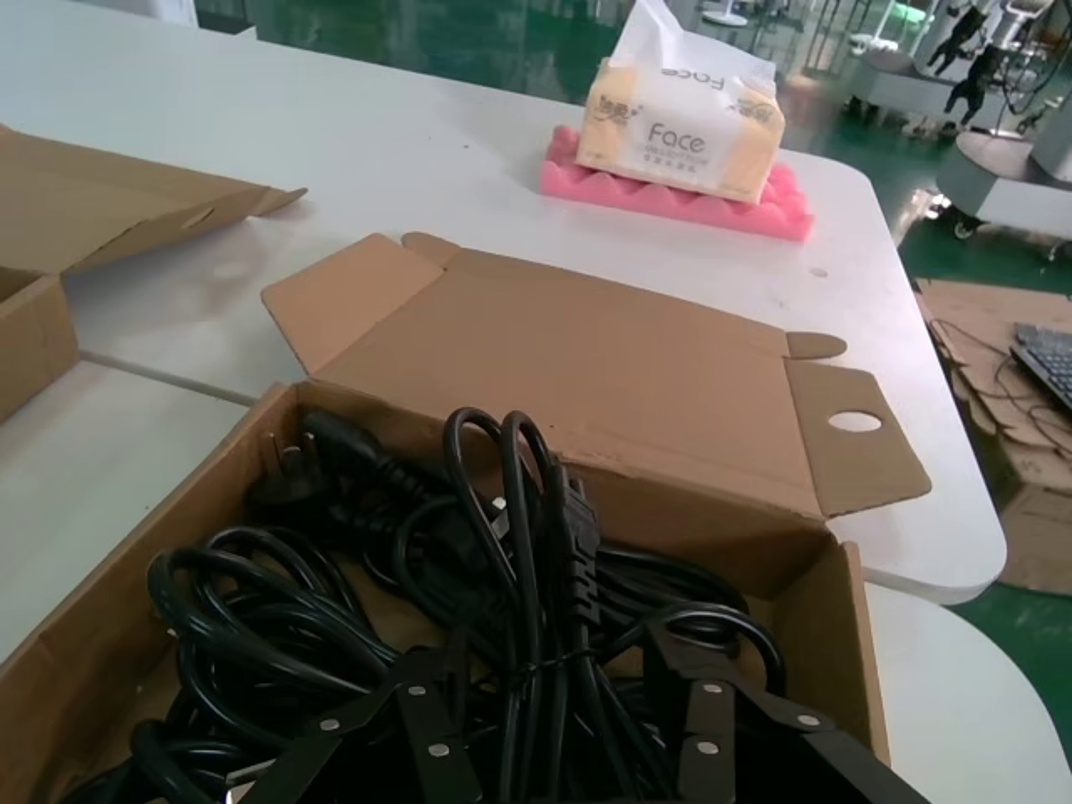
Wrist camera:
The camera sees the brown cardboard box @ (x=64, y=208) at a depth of 44.5 cm.
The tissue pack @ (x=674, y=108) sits 50.3 cm from the camera.
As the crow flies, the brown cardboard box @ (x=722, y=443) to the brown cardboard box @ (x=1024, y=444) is 98.1 cm.
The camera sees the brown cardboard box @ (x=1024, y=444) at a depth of 101.4 cm.
